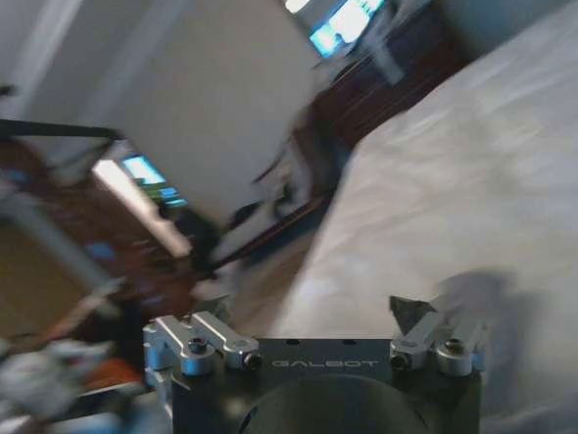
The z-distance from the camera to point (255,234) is 142.2 inches.
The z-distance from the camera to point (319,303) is 27.7 inches.
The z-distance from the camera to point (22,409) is 81.3 inches.
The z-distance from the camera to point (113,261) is 30.9 inches.
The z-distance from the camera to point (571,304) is 14.0 inches.
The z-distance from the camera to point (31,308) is 173.7 inches.
